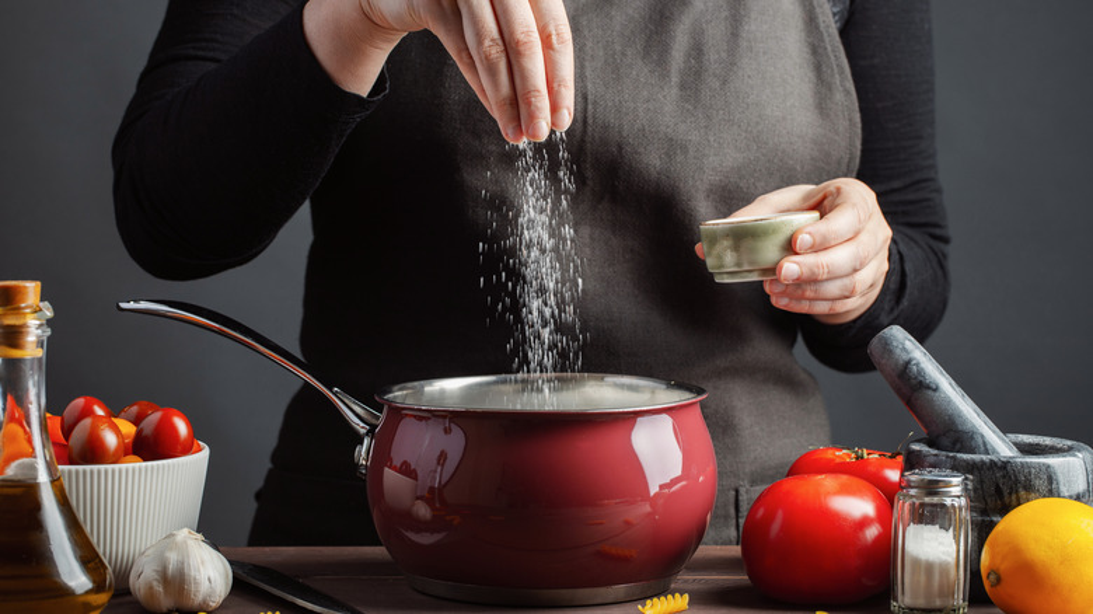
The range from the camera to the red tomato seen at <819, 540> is 92.7 cm.
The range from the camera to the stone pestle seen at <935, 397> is 97.9 cm.
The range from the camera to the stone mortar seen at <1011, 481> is 91.5 cm.
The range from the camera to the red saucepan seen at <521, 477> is 88.8 cm.
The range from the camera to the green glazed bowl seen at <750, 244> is 113.6 cm.
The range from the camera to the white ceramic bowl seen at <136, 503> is 94.7 cm.
